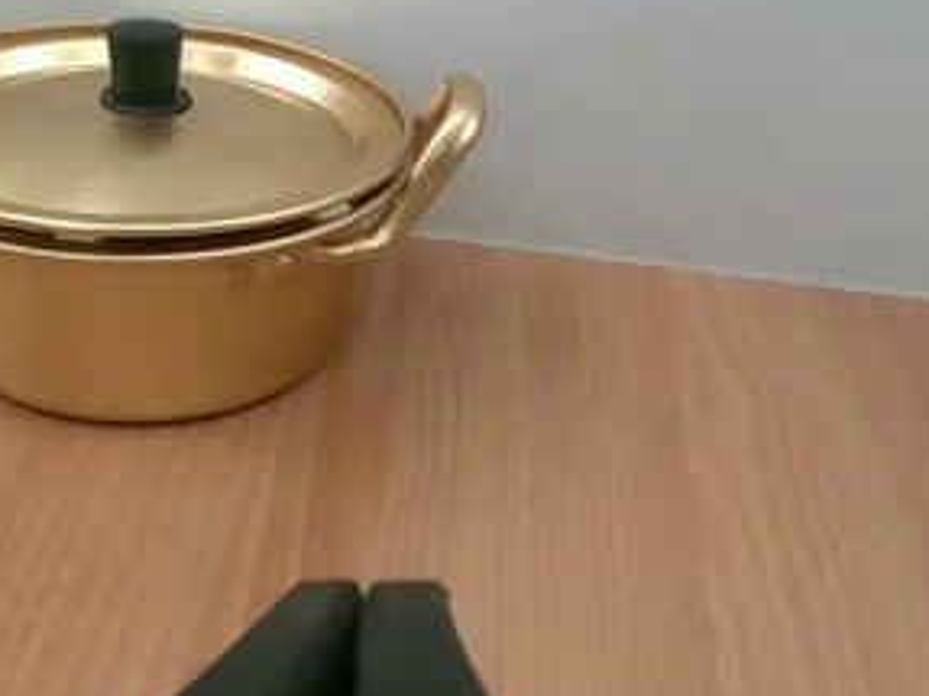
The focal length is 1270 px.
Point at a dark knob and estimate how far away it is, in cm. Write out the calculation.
Position in the image: (140, 43)
Edge pixels: (145, 21), (145, 114)
Apparent size = 114 - 21 = 93 px
True size ≈ 2.8 cm
Depth = focal length · true size / apparent size = 1270 · 2.8 / 93 = 38.2 cm
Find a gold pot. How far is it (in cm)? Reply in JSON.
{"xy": [147, 205], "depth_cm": 33.4}
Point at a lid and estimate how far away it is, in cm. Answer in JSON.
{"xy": [134, 124], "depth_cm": 37.7}
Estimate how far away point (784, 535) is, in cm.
36.5
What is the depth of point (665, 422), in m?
0.407
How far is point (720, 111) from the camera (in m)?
0.473
